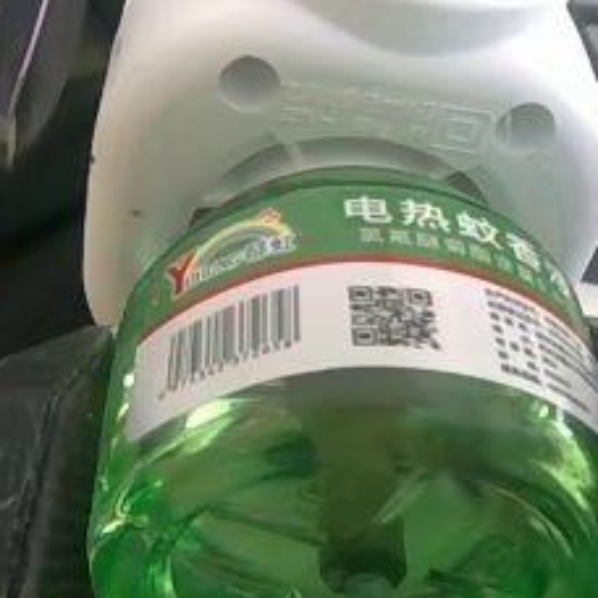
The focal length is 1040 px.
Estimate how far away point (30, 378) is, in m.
0.08
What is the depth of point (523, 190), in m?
0.10
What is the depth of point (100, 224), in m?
0.11
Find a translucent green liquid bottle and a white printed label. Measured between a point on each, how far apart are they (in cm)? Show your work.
Translucent green liquid bottle: pixel (368, 494), depth ≈ 7.6 cm
White printed label: pixel (344, 316), depth ≈ 7.2 cm
Gap across the image ≈ 1.3 cm
Depth gap = 7.6 - 7.2 = 0.4 cm
Straight-line distance = sqrt(gap across the image^2 + depth gap^2) = sqrt(1.3^2 + 0.4^2) = 1.4 cm
